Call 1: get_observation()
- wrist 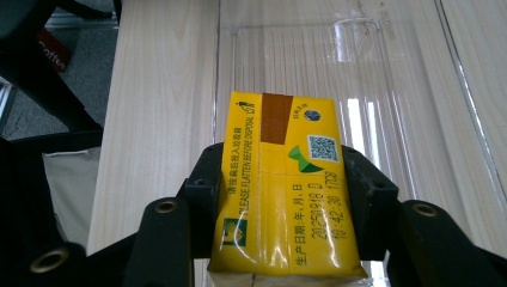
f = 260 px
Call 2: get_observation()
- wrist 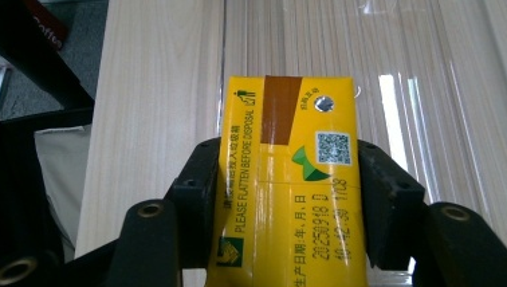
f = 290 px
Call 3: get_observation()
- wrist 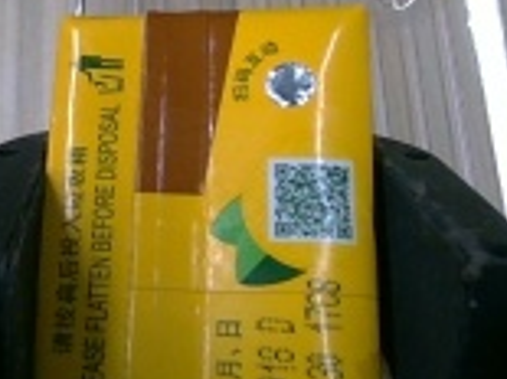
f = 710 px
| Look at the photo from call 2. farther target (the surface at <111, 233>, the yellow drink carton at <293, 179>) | The surface at <111, 233>. |
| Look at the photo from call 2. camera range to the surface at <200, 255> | 2.8 in. |
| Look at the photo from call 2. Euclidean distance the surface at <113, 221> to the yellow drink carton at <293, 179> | 6.7 in. |
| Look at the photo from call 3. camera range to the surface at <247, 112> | 2.9 in. |
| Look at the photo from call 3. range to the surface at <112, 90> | 2.9 in. |
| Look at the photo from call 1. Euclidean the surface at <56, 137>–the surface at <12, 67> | 6.2 in. |
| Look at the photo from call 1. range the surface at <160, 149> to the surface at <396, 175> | 8.0 in. |
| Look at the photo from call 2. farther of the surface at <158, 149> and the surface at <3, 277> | The surface at <158, 149>. |
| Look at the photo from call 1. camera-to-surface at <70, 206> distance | 11.9 in. |
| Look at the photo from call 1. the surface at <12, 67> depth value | 12.8 in. |
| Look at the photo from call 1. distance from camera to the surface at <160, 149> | 9.1 in. |
